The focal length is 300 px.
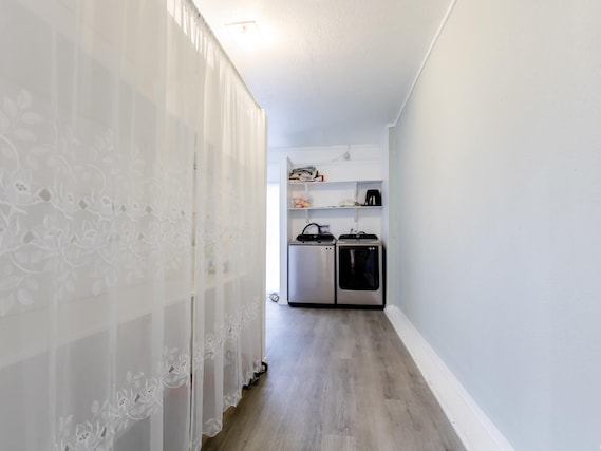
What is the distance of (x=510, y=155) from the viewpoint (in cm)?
129

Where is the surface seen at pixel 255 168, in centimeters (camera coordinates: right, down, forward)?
(-31, -39, 204)

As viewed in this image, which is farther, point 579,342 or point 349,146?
point 349,146

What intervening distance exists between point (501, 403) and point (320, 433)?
83cm

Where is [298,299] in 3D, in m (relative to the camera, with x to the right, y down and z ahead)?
(-0.04, 1.08, 4.39)

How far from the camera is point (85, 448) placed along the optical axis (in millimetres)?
724

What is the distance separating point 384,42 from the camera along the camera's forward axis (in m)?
2.27

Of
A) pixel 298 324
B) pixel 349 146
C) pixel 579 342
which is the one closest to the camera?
pixel 579 342

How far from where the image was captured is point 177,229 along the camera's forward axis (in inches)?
43.6

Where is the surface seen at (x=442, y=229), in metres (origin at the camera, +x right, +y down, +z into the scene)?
(0.99, 0.03, 2.18)

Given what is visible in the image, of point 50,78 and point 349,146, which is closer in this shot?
point 50,78

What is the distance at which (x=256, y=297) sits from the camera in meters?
2.06

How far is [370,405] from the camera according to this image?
178cm

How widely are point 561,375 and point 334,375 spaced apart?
141cm

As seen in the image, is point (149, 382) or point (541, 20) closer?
point (149, 382)

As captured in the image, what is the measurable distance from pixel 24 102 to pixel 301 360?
91.7 inches

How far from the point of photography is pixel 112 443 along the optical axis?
0.80 meters

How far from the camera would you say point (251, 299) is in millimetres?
1958

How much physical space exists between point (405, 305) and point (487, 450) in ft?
7.05

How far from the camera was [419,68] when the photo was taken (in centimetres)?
262

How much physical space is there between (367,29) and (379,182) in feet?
9.14

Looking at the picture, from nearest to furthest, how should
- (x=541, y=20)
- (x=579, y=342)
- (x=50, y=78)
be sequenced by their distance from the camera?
(x=50, y=78) → (x=579, y=342) → (x=541, y=20)

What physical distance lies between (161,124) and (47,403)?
0.80 m
